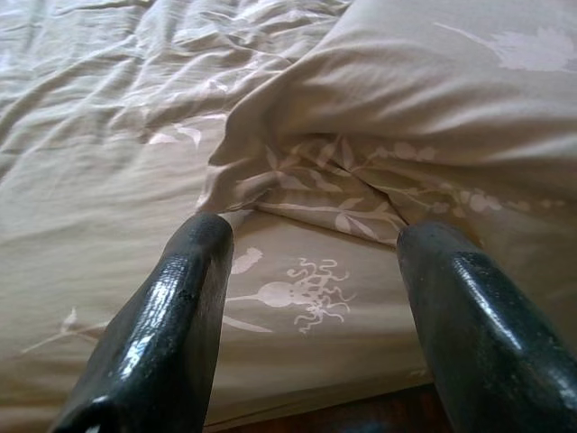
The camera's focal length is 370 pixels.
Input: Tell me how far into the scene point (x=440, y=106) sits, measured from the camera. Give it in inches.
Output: The depth is 10.0 inches.
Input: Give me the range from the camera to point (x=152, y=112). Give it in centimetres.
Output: It's about 40.7 centimetres away.
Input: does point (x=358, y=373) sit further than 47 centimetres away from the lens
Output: no
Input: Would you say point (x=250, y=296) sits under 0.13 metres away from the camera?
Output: no
